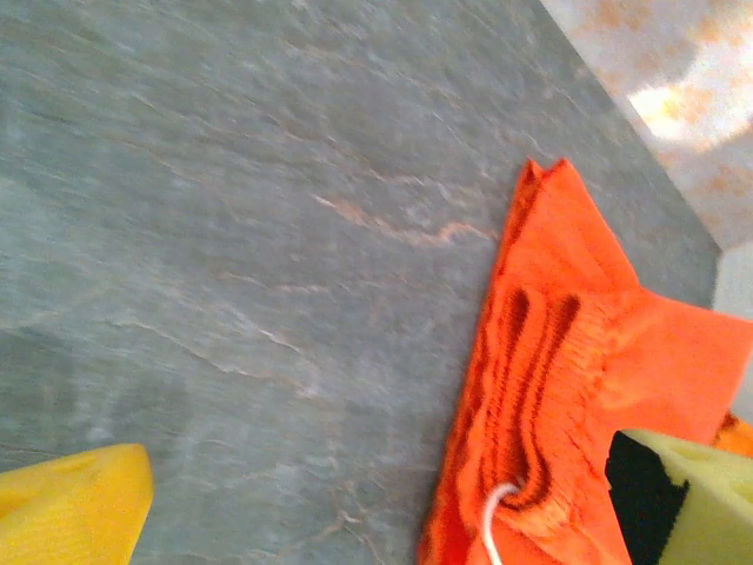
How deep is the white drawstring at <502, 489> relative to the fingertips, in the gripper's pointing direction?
12.4 cm
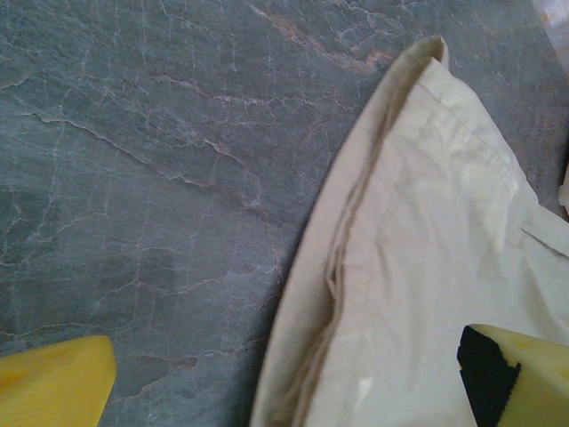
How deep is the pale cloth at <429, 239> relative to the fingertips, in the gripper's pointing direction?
15.0 cm
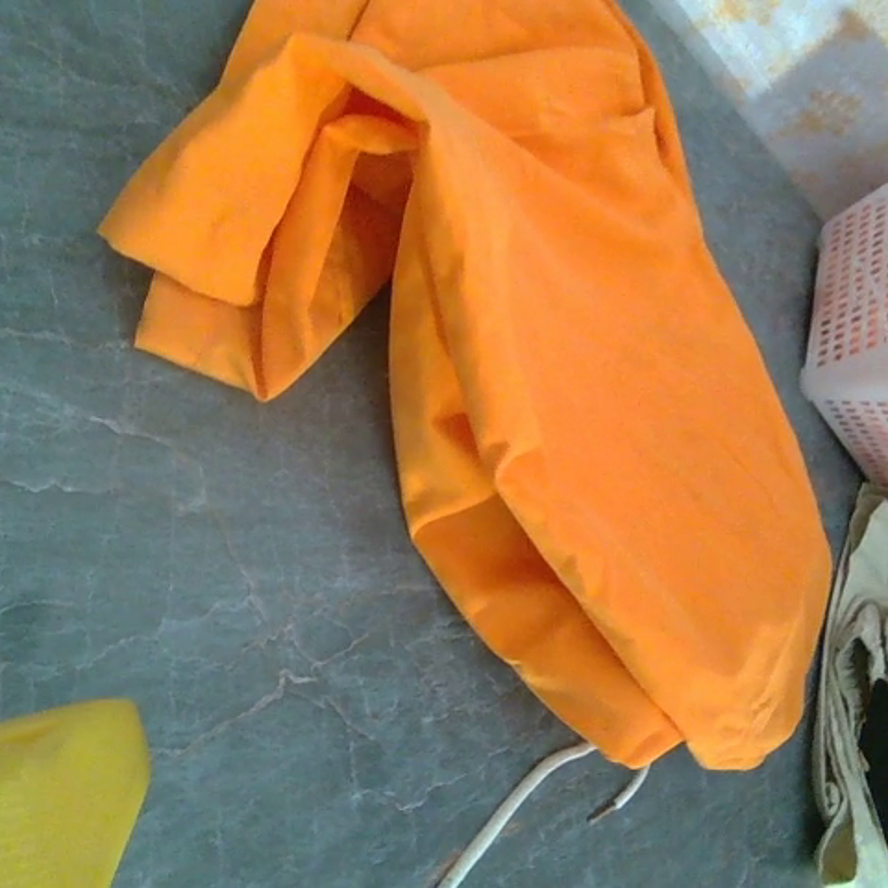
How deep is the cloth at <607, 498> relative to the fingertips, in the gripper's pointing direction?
18.0 cm
